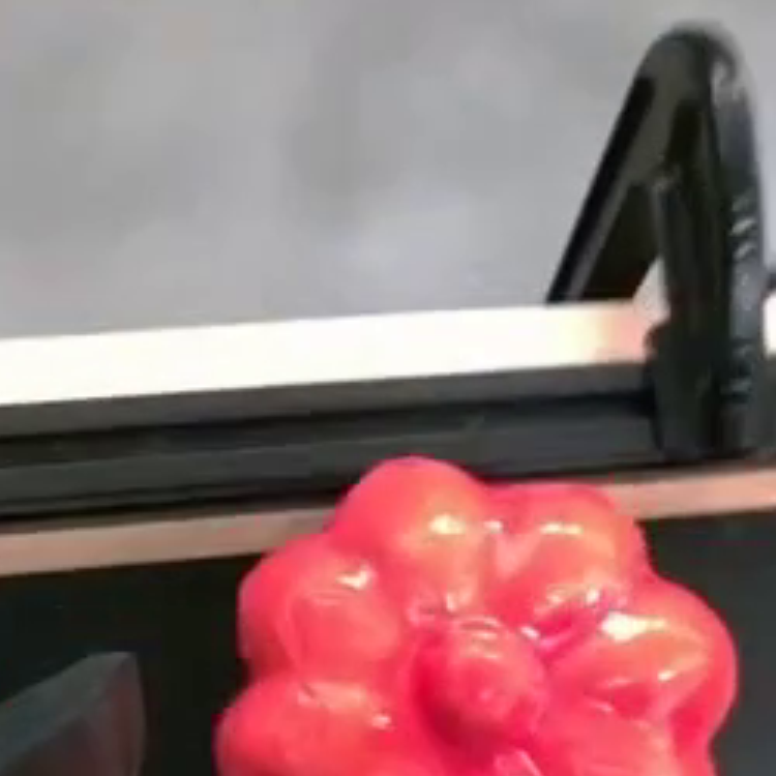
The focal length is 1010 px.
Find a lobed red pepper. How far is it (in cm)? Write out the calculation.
Position in the image: (467, 724)
Opposite edges: (254, 680), (710, 757)
Span in pixels = sqrt((710 - 254)**2 + (757 - 680)**2) = 462 px
Physical span ~ 7.0 cm
Depth = focal length * physical span / span in pixels = 1010 * 7.0 / 462 = 15.3 cm
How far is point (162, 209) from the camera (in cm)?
118.8
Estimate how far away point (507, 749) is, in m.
0.143
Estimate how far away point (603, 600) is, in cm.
15.4
